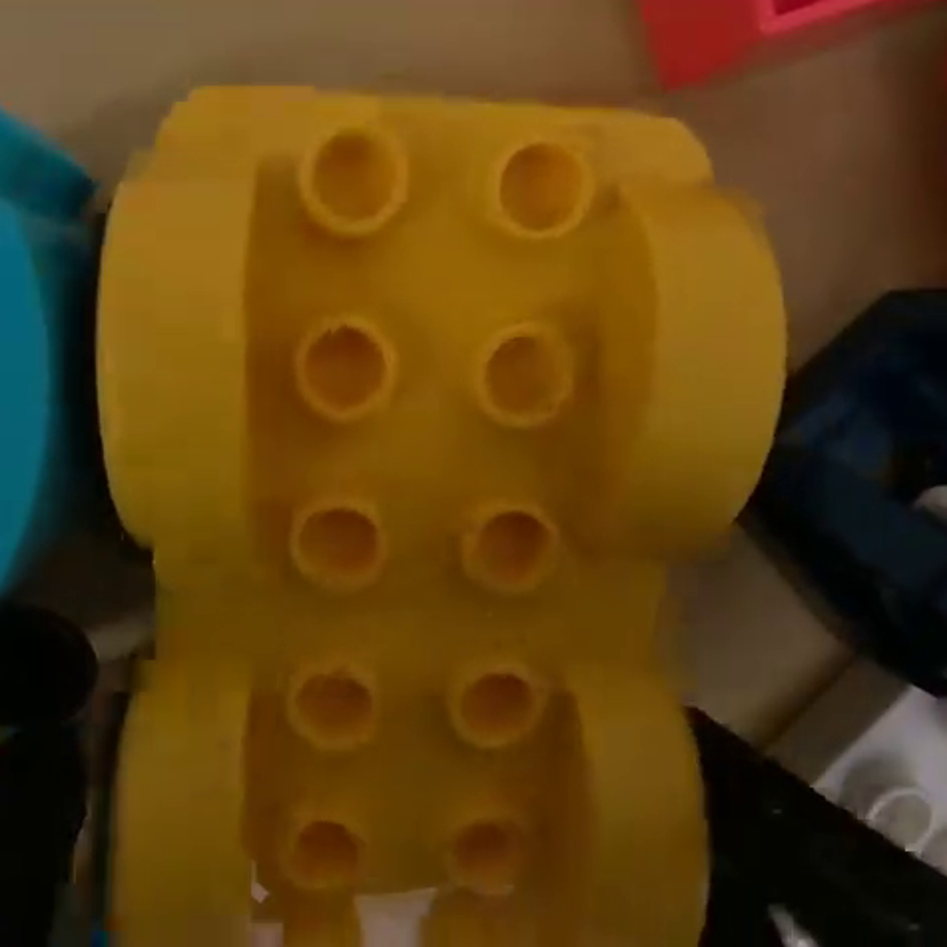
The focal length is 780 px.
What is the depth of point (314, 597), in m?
0.073
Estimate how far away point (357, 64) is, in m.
0.088
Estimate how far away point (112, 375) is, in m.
0.061
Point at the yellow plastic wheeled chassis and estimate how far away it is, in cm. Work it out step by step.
Position in the image: (425, 457)
Opposite edges: (120, 516), (734, 516)
Apparent span = 734 - 120 = 614 px
Actual span ≈ 5.4 cm
Depth = focal length × actual span / apparent span = 780 × 5.4 / 614 = 6.9 cm
